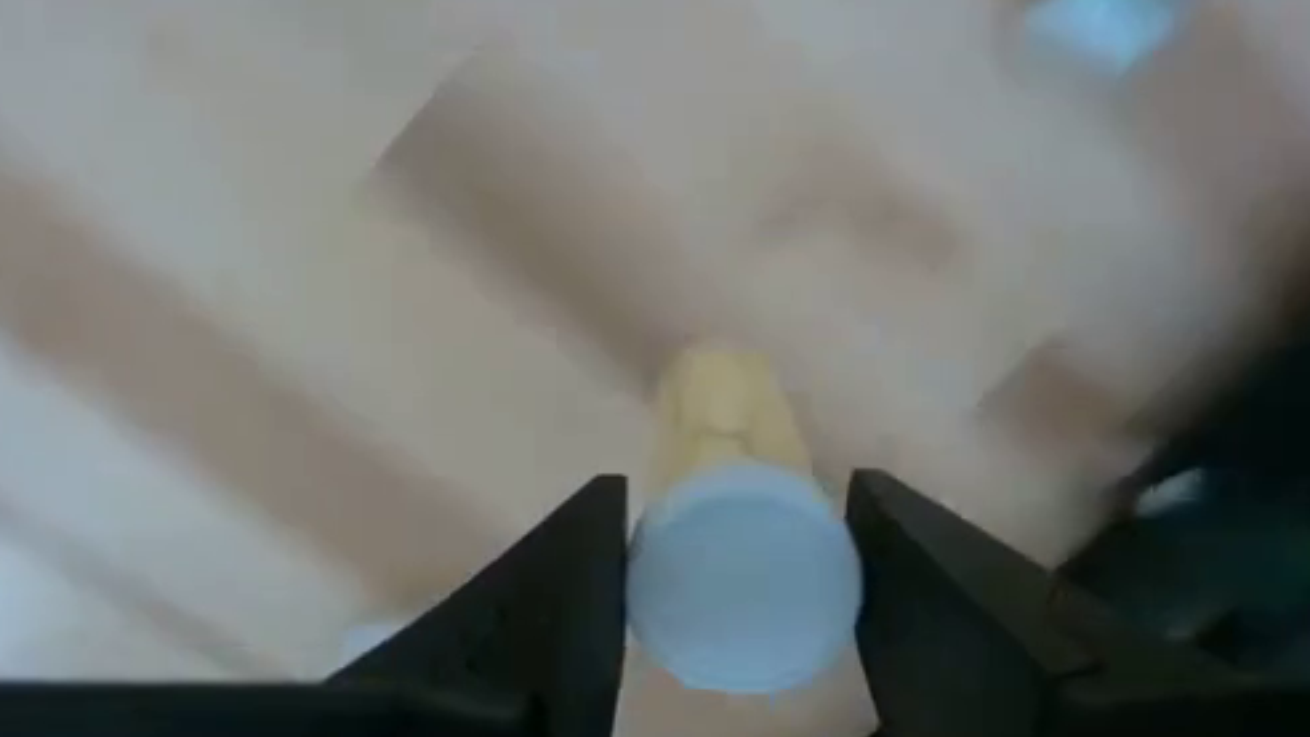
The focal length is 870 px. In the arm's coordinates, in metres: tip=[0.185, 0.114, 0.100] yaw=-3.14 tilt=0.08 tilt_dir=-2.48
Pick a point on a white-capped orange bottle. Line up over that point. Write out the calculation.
White-capped orange bottle: at (728, 520)
Going straight down, the gripper lands at: (738, 509)
Gap right in the picture: about -0.004 m
Gap up in the picture: about 0.009 m
Picture right, in the arm's axes = (cos(yaw), sin(yaw)) = (cos(-3.14), sin(-3.14)) = (-1.000, -0.002)
Picture up, in the arm's axes = (-sin(yaw), cos(yaw)) = (0.002, -1.000)
Move = gap right * picture right + gap up * picture up = -0.004 * (-1.000, -0.002) + 0.009 * (0.002, -1.000) = (0.004, -0.009) m
Goal = tip + move = (0.185, 0.114) + (0.004, -0.009) = (0.189, 0.105) m
Distance to move = sqrt(0.004^2 + (-0.009)^2) = 0.010 m
Already lined up (within 0.02 m)? 0.010 < 0.02, so yes
